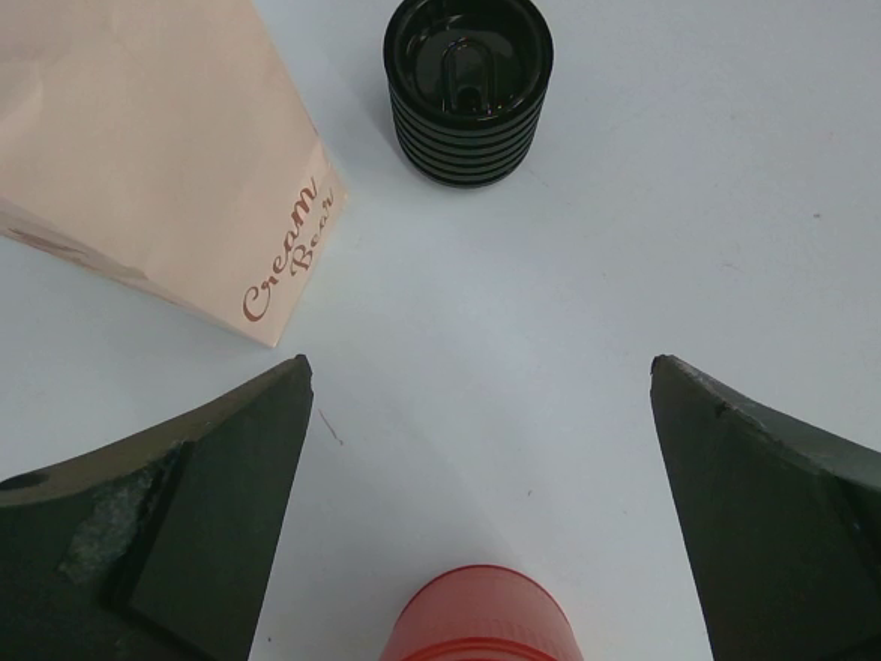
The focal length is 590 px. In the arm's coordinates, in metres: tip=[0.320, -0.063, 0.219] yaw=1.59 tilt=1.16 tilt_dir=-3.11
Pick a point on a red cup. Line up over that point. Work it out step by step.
Red cup: pixel (478, 612)
Going straight down, the gripper lands at: (493, 429)
Gap right in the image ≈ -0.004 m
Gap up in the image ≈ -0.078 m
Image right, in the arm's axes = (cos(yaw), sin(yaw)) = (cos(1.59), sin(1.59)) = (-0.019, 1.000)
Image up, in the arm's axes = (-sin(yaw), cos(yaw)) = (-1.000, -0.019)
Move = gap right × image right + gap up × image up = -0.004 × (-0.019, 1.000) + (-0.078) × (-1.000, -0.019) = (0.078, -0.003) m
Goal = tip + move = (0.320, -0.063) + (0.078, -0.003) = (0.398, -0.066) m
Distance to move = √(0.078² + (-0.003)²) = 0.078 m
Lined up before moving (within 0.02 m)? 0.078 ≥ 0.02, so no
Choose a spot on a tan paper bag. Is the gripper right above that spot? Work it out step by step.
Tan paper bag: pixel (165, 166)
Going straight down, the gripper lands at: (493, 429)
Gap right in the image ≈ -0.113 m
Gap up in the image ≈ 0.083 m
Image right, in the arm's axes = (cos(yaw), sin(yaw)) = (cos(1.59), sin(1.59)) = (-0.019, 1.000)
Image up, in the arm's axes = (-sin(yaw), cos(yaw)) = (-1.000, -0.019)
Move = gap right × image right + gap up × image up = -0.113 × (-0.019, 1.000) + 0.083 × (-1.000, -0.019) = (-0.081, -0.115) m
Goal = tip + move = (0.320, -0.063) + (-0.081, -0.115) = (0.239, -0.178) m
Distance to move = √((-0.081)² + (-0.115)²) = 0.141 m
Lined up (within 0.02 m)? 0.141 ≥ 0.02, so no
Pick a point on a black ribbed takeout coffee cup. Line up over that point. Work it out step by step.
Black ribbed takeout coffee cup: pixel (469, 45)
Going straight down, the gripper lands at: (493, 429)
Gap right in the image ≈ -0.009 m
Gap up in the image ≈ 0.205 m
Image right, in the arm's axes = (cos(yaw), sin(yaw)) = (cos(1.59), sin(1.59)) = (-0.019, 1.000)
Image up, in the arm's axes = (-sin(yaw), cos(yaw)) = (-1.000, -0.019)
Move = gap right × image right + gap up × image up = -0.009 × (-0.019, 1.000) + 0.205 × (-1.000, -0.019) = (-0.205, -0.013) m
Goal = tip + move = (0.320, -0.063) + (-0.205, -0.013) = (0.115, -0.076) m
Distance to move = √((-0.205)² + (-0.013)²) = 0.205 m
Lined up before moving (within 0.02 m)? 0.205 ≥ 0.02, so no
